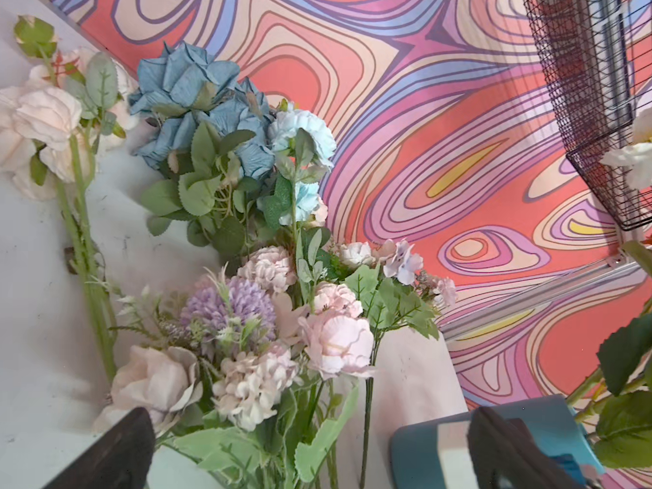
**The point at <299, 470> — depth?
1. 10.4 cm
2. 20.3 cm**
2.

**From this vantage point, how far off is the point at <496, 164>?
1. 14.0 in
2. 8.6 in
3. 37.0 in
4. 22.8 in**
4.

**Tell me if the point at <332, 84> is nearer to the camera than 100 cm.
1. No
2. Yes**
2.

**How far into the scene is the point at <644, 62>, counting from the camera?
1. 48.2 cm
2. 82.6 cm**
1.

